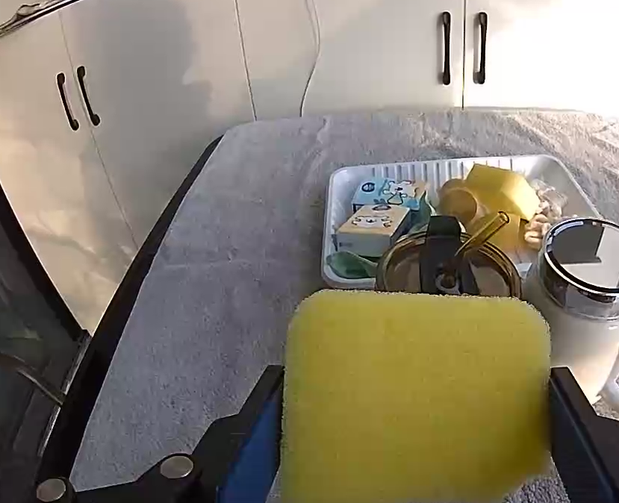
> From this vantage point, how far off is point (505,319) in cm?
10.4 centimetres
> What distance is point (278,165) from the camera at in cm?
62.0 centimetres
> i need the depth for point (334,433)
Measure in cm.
9.8 centimetres
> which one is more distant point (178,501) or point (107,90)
Point (107,90)
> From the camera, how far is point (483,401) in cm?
9.6 centimetres
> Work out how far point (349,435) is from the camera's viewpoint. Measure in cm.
9.7 centimetres
